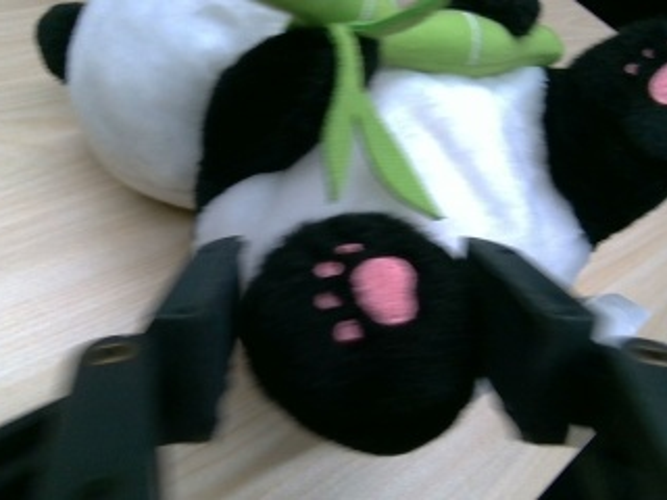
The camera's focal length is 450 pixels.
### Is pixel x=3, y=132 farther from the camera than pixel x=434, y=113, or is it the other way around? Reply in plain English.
Pixel x=3, y=132 lies farther out.

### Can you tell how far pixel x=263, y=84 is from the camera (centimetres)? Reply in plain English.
Around 12.9 cm.

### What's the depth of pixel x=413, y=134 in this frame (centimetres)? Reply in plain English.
Its depth is about 13.0 cm.

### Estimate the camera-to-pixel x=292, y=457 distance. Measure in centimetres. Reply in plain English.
Looks like 16.5 cm.

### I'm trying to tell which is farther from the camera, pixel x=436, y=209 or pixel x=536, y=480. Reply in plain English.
I'd go with pixel x=536, y=480.

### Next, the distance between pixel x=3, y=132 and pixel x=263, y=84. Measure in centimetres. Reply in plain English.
Roughly 15.1 cm.

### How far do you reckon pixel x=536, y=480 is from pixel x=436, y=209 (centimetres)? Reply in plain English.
approx 13.7 cm

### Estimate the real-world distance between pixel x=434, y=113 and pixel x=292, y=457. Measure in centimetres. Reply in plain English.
12.8 cm or so.

